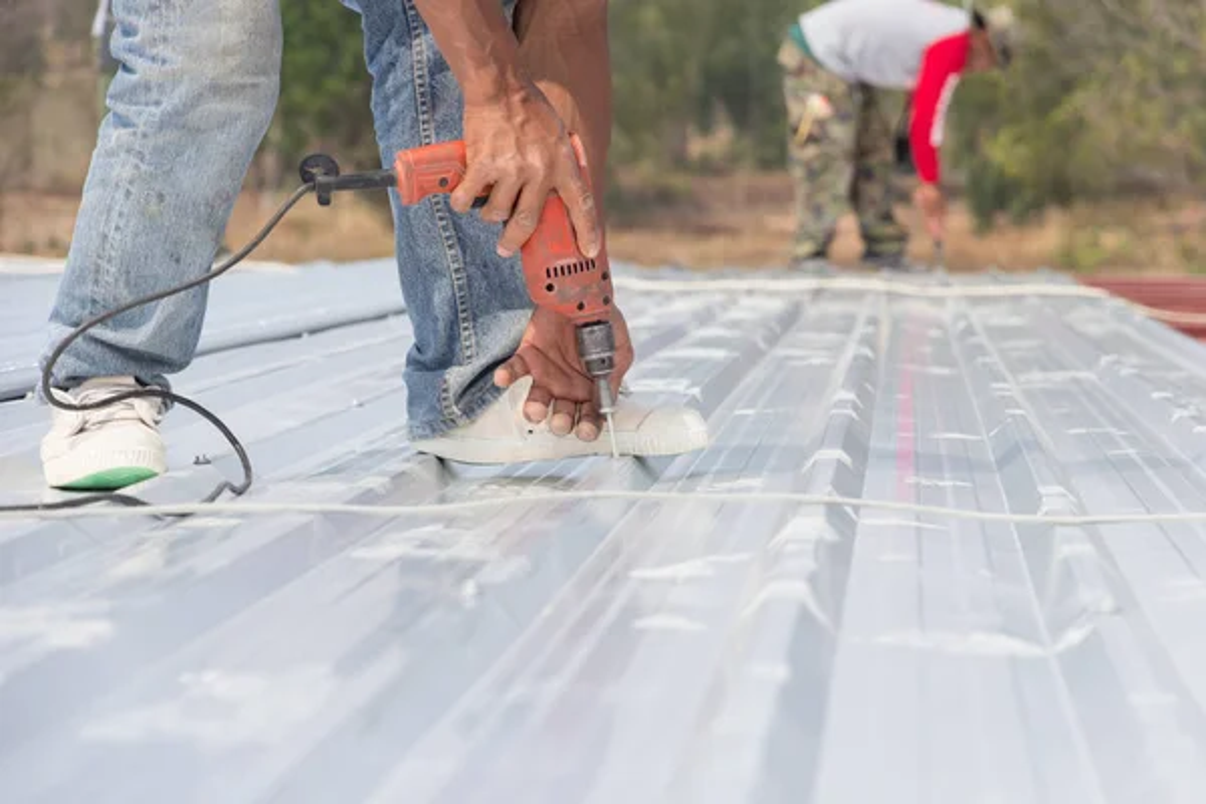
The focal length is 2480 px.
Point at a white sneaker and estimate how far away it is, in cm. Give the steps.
Location: (545, 445)
Edges: (415, 443), (706, 429)
Size in the image = √((706 − 415)² + (443 − 429)²) = 291 px
Actual size ≈ 28.0 cm
Distance from the camera = focal length × actual size / size in the image = 2480 × 28.0 / 291 = 238.6 cm
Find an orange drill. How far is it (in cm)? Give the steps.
Location: (539, 254)
Edges: (310, 157), (612, 330)
Size in the image = √((612 − 310)² + (330 − 157)²) = 348 px
Actual size ≈ 31.4 cm
Distance from the camera = focal length × actual size / size in the image = 2480 × 31.4 / 348 = 223.8 cm
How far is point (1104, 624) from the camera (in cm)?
183.4
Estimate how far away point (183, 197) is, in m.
2.316
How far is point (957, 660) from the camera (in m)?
1.767
